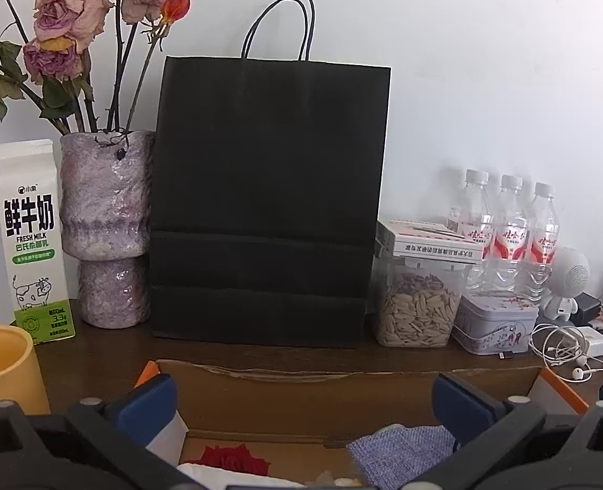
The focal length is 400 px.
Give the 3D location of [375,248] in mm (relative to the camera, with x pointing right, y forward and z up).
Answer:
(86, 461, -4)

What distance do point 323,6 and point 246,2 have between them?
10.5 cm

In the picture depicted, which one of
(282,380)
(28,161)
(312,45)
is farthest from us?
(312,45)

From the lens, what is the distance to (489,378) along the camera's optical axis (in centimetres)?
29.0

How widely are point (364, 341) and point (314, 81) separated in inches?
12.27

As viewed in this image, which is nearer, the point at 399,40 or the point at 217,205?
the point at 217,205

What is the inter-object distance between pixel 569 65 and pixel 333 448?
66.7cm

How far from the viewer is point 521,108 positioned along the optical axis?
527mm

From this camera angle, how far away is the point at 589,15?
0.488 meters

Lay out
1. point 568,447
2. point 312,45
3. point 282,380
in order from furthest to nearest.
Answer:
point 312,45 → point 282,380 → point 568,447

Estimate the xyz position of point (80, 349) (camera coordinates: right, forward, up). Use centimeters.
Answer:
(-25.2, 39.7, -11.4)

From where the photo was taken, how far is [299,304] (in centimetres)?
45.2

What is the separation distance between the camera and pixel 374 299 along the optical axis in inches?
19.69

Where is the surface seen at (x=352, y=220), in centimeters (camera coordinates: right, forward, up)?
(5.4, 43.2, 2.7)

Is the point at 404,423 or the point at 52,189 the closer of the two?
the point at 404,423

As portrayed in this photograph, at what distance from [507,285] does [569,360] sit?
14.7 cm

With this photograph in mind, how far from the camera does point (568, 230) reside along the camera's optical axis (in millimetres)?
576

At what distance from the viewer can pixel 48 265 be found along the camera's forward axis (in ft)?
1.261

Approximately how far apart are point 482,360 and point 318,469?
0.923 feet

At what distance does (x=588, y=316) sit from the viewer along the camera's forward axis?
550 mm

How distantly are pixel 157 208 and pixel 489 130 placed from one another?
46.7cm

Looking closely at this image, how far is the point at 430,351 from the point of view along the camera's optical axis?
1.536 ft
